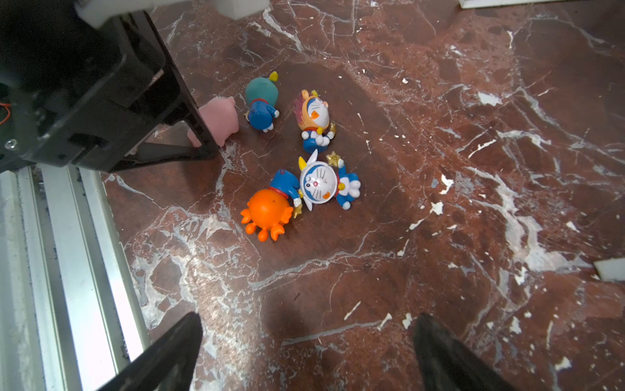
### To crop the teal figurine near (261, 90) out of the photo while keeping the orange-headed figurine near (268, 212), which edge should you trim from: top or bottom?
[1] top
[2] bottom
1

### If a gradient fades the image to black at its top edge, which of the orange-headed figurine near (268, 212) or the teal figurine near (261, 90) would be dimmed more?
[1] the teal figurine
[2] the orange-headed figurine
1

